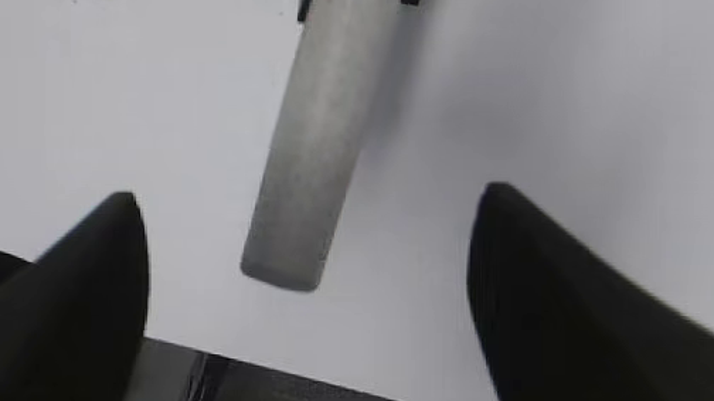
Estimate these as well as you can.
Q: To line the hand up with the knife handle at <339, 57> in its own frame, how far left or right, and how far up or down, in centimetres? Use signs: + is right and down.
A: (0.6, -2.3)
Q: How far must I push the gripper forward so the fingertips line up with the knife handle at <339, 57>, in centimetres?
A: 3.2
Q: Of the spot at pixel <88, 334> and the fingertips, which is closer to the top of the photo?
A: the fingertips
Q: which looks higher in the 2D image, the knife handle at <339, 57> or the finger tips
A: the knife handle at <339, 57>
